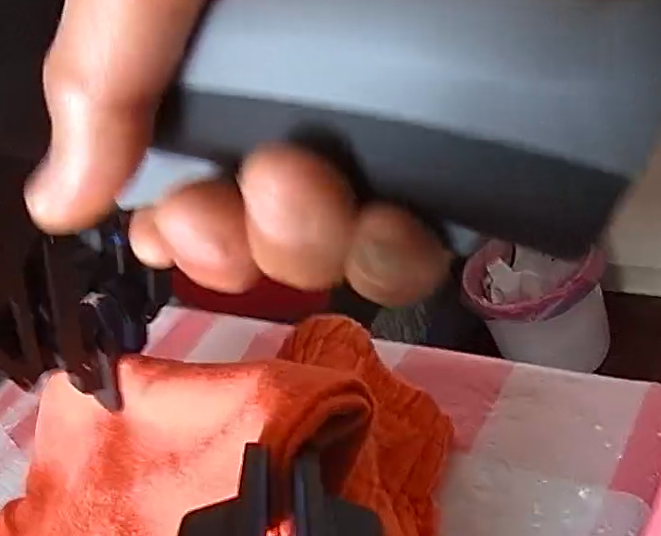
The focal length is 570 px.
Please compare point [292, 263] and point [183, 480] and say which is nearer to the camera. Point [292, 263].
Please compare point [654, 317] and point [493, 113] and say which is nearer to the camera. Point [493, 113].
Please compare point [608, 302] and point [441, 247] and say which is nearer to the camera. Point [441, 247].
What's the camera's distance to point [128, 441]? 19.5 cm.
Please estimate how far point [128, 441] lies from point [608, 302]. 105.1 cm.
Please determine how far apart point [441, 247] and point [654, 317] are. 104.5 cm.
